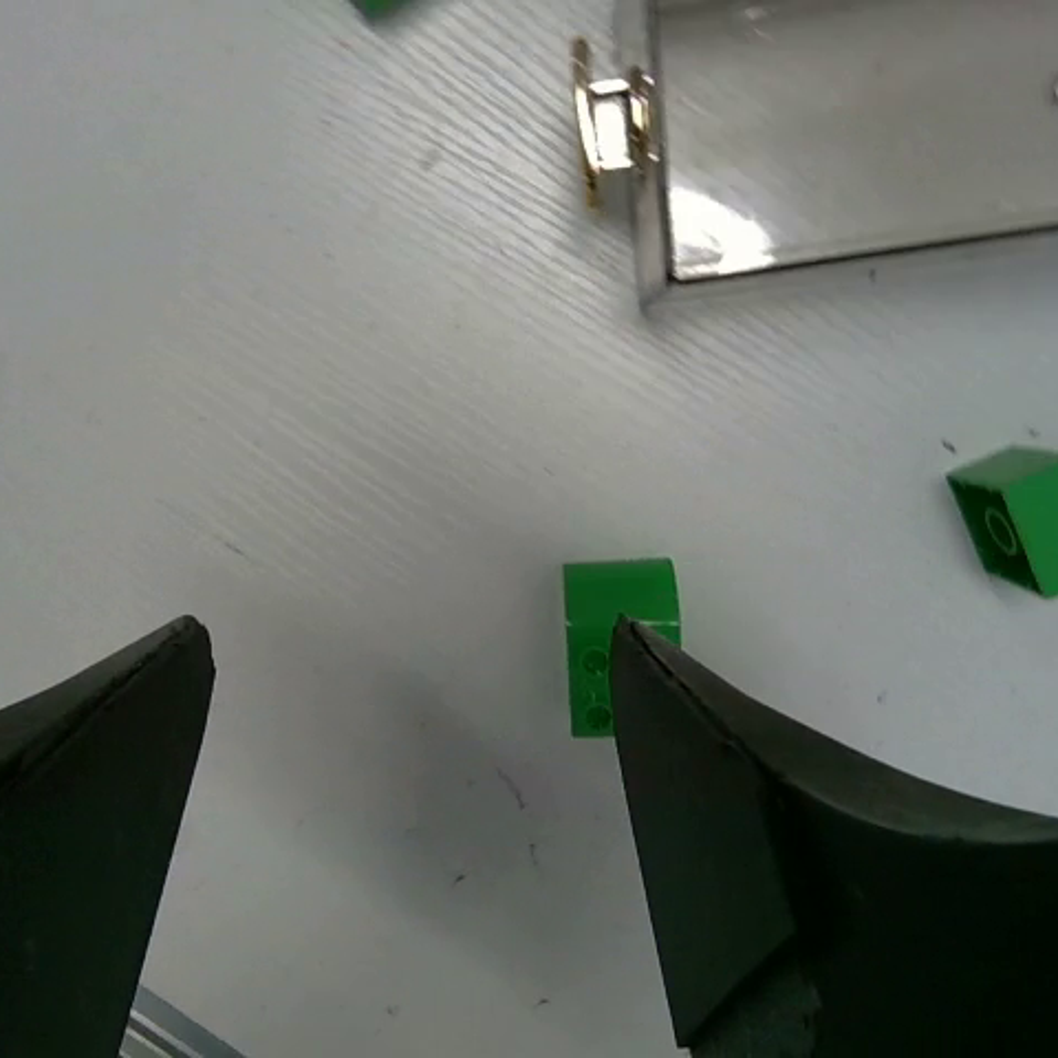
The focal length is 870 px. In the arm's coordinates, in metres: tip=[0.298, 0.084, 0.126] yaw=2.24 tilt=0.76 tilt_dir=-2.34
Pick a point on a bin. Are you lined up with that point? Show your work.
Bin: at (865, 133)
Where the gripper would land if lowered straight down: (471, 548)
Error right in the image ≈ 0.104 m
Error up in the image ≈ 0.115 m
Image right, in the arm's axes = (cos(yaw), sin(yaw)) = (cos(2.24), sin(2.24)) = (-0.620, 0.784)
Image up, in the arm's axes = (-sin(yaw), cos(yaw)) = (-0.784, -0.620)
Move = error right · image right + error up · image up = 0.104 · (-0.620, 0.784) + 0.115 · (-0.784, -0.620) = (-0.155, 0.010) m
Goal = tip + move = (0.298, 0.084) + (-0.155, 0.010) = (0.143, 0.094) m
Distance to move = √((-0.155)² + 0.010²) = 0.155 m
Lined up (within 0.02 m)? 0.155 ≥ 0.02, so no
